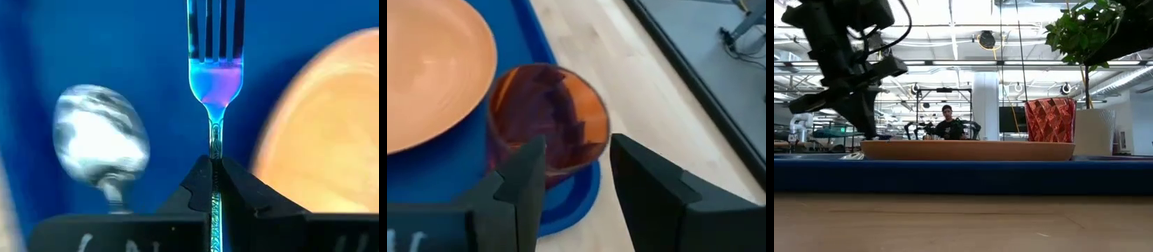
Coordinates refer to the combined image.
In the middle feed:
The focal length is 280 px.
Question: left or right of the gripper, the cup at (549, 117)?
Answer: The cup at (549, 117)? left.

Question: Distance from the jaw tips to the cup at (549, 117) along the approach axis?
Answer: 4.2 inches ahead.

